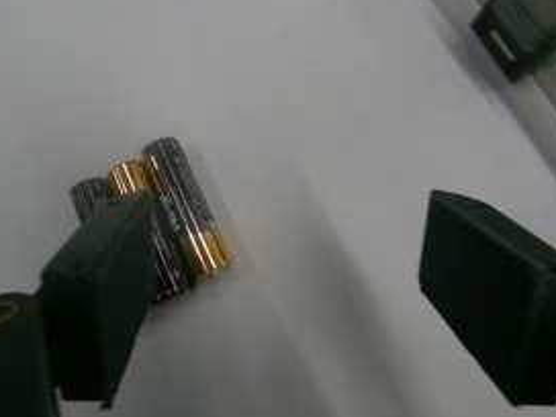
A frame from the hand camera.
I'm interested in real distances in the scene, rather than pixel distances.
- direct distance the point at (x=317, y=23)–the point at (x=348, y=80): 27mm
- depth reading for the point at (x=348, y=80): 166mm
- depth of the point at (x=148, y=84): 167mm
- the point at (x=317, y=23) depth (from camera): 171mm
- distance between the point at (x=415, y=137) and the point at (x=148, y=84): 101mm
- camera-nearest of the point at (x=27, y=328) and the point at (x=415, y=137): the point at (x=27, y=328)
